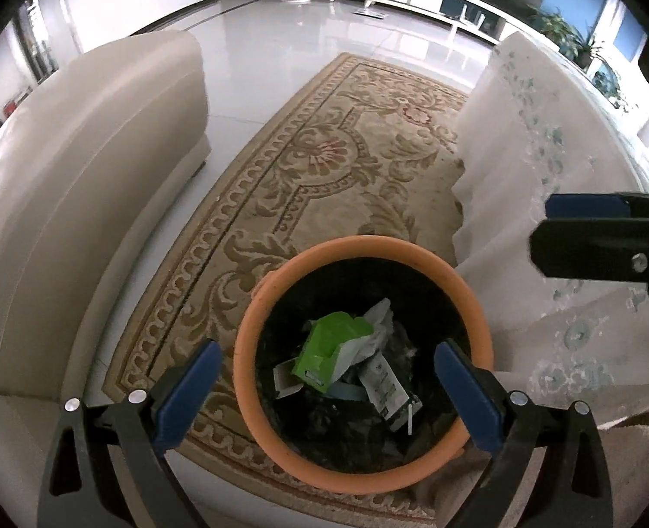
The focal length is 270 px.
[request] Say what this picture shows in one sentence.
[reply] The picture shows a gripper's view down into an orange-rimmed bin containing litter, with a patterned rug and furniture around it.
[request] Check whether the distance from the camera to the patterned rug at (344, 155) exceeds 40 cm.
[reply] yes
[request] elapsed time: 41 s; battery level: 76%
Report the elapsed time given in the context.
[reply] The elapsed time is 41 s.
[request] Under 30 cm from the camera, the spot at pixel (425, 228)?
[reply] no
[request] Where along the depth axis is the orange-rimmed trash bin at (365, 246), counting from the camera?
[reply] approx. 26.4 cm
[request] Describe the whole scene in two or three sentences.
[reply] A round bin with an orange rim and a dark interior holds some litter, including a bright green item and white scraps. It is on or beside a beige patterned rug over a shiny pale floor. A beige leather-look seat is on the left, and a pale cloth with a floral pattern hangs on the right.
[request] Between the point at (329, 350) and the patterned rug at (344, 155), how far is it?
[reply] approx. 51.5 cm
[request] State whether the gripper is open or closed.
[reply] The gripper is open.
